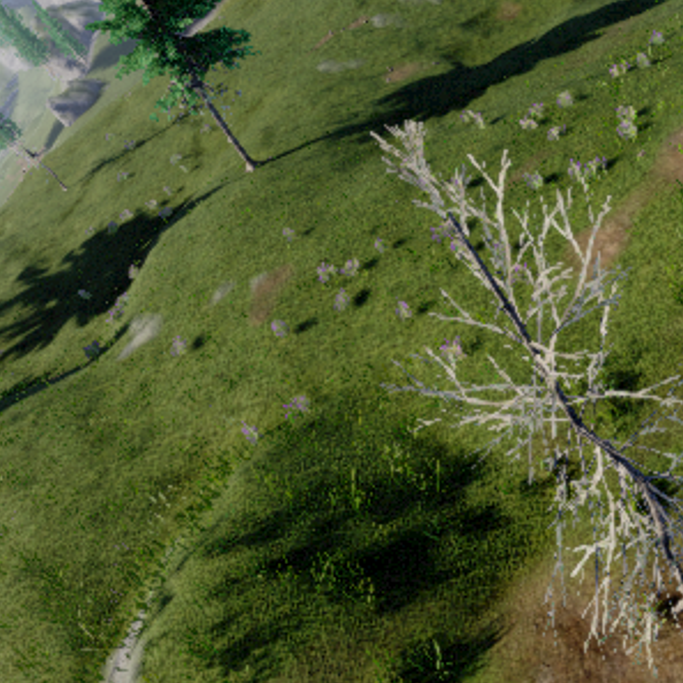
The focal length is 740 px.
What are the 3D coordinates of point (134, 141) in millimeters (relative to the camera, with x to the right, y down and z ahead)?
(-12035, -11939, 43315)

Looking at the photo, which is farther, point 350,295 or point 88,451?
point 88,451

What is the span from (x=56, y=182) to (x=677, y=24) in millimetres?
36761

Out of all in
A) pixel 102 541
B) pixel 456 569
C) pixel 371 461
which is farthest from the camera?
pixel 102 541

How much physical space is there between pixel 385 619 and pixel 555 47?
25156mm

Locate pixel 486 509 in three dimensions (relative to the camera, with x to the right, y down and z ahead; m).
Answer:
(2.92, 3.16, 15.15)

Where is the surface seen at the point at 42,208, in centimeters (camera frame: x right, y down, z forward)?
(-1722, -811, 4439)

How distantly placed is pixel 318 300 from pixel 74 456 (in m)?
8.40

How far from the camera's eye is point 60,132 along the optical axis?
80.9 metres

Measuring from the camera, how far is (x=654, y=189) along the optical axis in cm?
1711

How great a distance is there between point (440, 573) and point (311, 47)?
112 feet

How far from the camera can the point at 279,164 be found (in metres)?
31.5

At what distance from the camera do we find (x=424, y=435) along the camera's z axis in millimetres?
17299

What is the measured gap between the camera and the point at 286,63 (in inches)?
1608

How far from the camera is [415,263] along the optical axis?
2151 cm

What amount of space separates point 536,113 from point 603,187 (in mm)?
6879

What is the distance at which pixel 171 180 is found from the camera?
38.6 metres

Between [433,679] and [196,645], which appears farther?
[196,645]

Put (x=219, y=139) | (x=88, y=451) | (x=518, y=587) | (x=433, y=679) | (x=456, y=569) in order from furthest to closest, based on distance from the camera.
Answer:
(x=219, y=139) → (x=88, y=451) → (x=456, y=569) → (x=518, y=587) → (x=433, y=679)

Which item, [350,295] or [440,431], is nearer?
[440,431]

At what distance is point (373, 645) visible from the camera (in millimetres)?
13533

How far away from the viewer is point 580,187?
1942cm

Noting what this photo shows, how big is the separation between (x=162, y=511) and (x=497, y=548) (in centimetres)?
999
